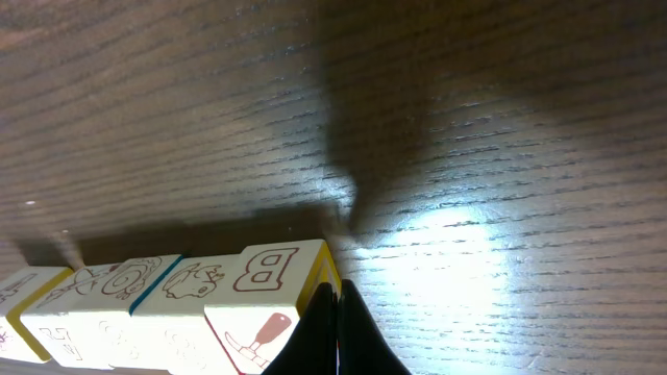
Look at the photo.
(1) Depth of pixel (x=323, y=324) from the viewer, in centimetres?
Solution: It's about 6.9 cm away.
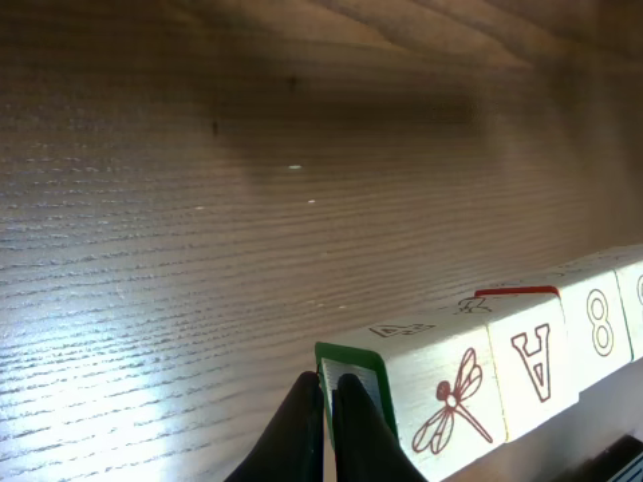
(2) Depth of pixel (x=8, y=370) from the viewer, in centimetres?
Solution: It's about 14.9 cm away.
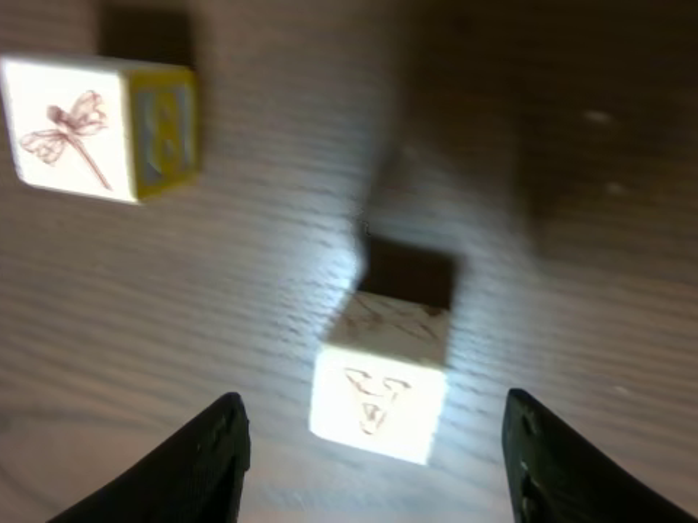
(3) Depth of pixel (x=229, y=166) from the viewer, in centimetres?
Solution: It's about 13.2 cm away.
